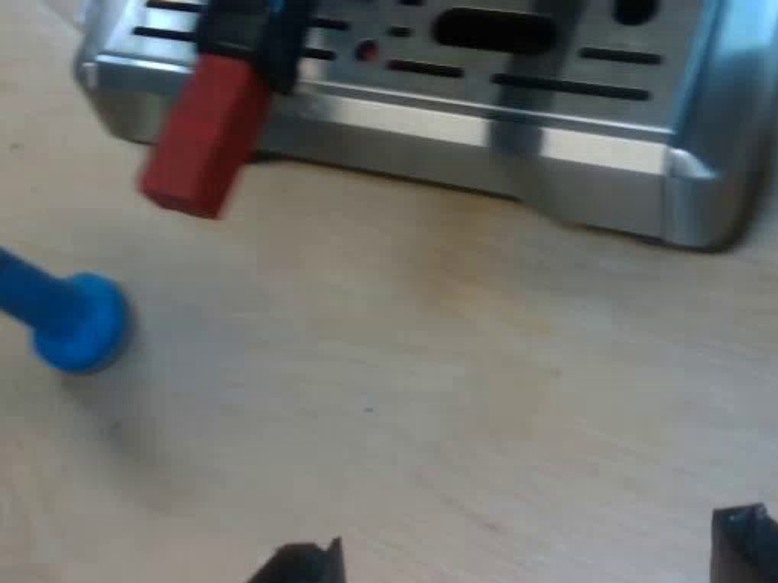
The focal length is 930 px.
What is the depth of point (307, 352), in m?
0.428
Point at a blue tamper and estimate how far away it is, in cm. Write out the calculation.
Position in the image: (69, 314)
Edges: (46, 361), (70, 276)
Size in the image = sqrt((70 - 46)^2 + (361 - 276)^2) = 88 px
Real size: about 4.2 cm
Depth = focal length * real size / size in the image = 930 * 4.2 / 88 = 44.4 cm
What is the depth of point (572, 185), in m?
0.374
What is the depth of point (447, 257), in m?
0.423
